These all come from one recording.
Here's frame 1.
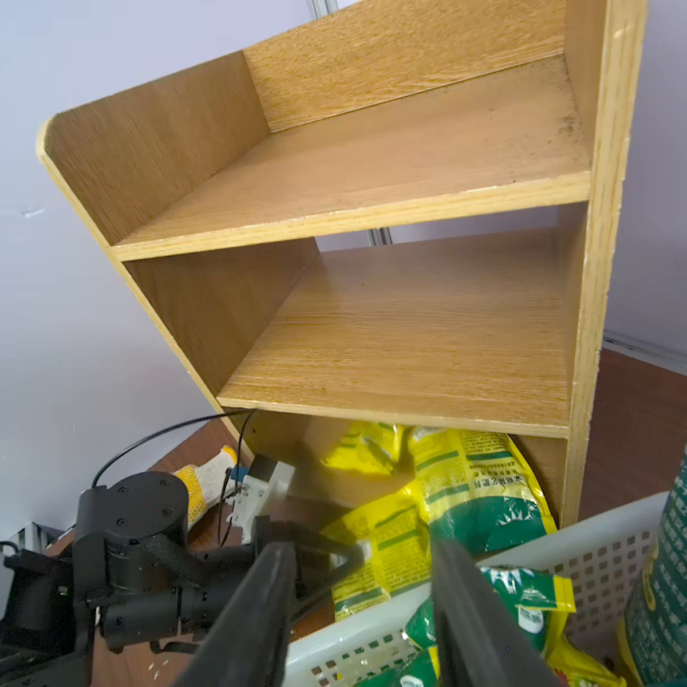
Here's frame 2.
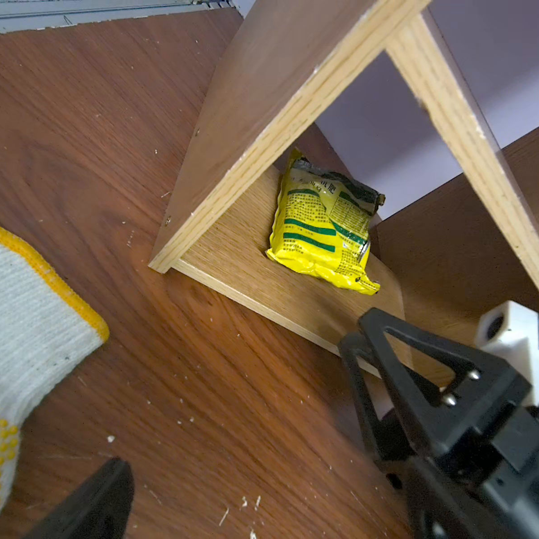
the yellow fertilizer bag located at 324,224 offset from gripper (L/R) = 5.5cm to the right
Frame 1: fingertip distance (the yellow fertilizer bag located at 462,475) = 32.2cm
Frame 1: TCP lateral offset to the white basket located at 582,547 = 16.3cm to the right
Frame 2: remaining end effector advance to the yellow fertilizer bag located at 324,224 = 19.7cm
